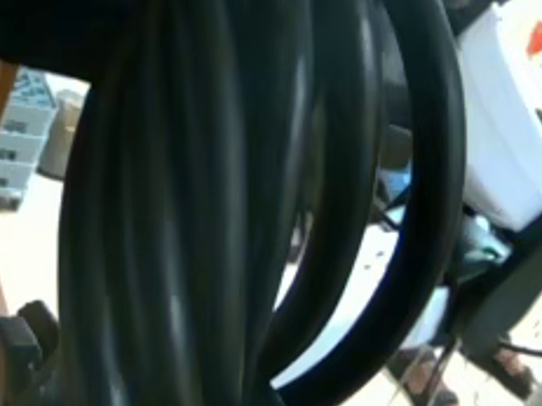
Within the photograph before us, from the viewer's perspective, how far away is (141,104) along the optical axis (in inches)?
3.20

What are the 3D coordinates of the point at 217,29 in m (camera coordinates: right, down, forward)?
(-0.006, -0.019, 0.082)

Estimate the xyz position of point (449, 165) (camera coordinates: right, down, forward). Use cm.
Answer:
(2.4, -0.5, 11.0)

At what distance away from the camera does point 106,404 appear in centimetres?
7.5

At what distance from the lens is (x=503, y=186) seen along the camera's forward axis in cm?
44.4

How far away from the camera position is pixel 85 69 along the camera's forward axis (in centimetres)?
19.1

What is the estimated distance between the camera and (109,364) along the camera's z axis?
0.249 feet

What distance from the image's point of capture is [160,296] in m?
0.08

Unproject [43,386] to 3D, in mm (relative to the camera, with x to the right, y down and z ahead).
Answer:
(-24, 19, 80)

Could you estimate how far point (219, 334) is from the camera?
3.12 inches

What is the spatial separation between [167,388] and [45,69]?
0.14 m

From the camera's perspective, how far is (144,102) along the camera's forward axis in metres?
0.08

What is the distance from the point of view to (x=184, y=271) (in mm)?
78

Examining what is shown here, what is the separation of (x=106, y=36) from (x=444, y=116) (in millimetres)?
108
